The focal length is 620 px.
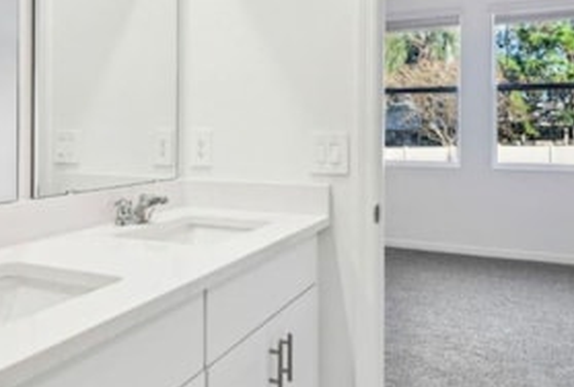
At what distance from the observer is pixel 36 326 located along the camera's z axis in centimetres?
86

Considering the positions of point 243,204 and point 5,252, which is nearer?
point 5,252

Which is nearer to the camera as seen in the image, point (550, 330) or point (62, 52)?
point (62, 52)

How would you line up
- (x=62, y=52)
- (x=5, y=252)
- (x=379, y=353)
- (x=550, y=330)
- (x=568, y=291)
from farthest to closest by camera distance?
1. (x=568, y=291)
2. (x=550, y=330)
3. (x=379, y=353)
4. (x=62, y=52)
5. (x=5, y=252)

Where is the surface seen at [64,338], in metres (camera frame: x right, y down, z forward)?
(-0.30, 0.20, 0.82)

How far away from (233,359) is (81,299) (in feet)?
1.53

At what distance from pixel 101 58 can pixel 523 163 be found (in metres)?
4.53

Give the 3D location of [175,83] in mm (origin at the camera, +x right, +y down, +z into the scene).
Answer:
(-393, -387, 2092)

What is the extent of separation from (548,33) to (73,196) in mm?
4810

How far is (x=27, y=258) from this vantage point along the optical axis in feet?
4.17

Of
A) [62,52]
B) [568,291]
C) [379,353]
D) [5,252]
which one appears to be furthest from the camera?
[568,291]

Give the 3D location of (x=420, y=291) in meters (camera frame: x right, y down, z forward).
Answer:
(0.89, 0.66, 4.46)

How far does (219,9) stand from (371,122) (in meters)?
0.65

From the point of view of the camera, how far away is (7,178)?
4.78 ft

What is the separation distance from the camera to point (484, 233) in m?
5.70

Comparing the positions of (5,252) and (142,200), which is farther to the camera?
(142,200)

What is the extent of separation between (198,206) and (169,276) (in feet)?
3.16

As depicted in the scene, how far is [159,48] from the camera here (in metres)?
2.02

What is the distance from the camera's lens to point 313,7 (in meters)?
1.90

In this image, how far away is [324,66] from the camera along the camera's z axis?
1911 millimetres

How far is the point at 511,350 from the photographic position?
3.33m

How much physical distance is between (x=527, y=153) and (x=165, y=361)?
5017 millimetres

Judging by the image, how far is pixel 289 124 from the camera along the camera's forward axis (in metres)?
1.97
